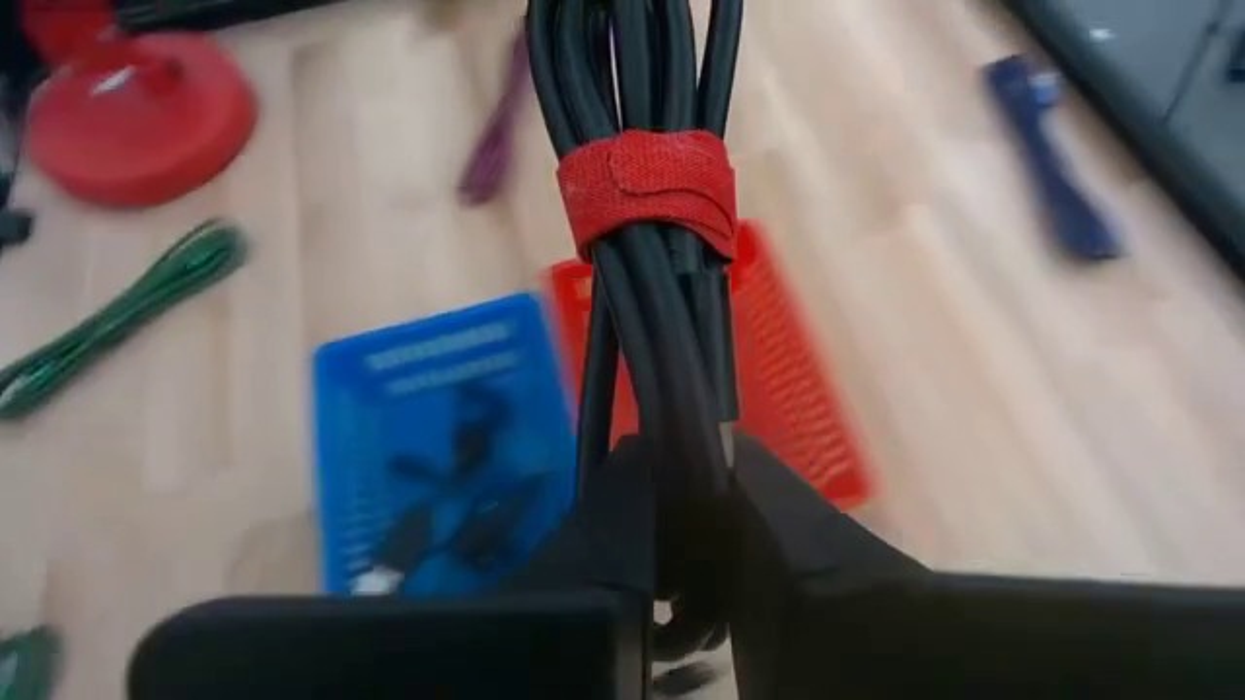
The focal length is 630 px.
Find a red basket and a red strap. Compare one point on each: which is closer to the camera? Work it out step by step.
Red basket: at (792, 417), depth ≈ 31.8 cm
Red strap: at (646, 175), depth ≈ 8.9 cm
Depths: 8.9 < 31.8
Answer: red strap
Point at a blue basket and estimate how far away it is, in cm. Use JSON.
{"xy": [399, 372], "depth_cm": 32.6}
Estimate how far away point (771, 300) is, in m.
0.322
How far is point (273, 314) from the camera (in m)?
0.380
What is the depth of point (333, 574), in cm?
25.6
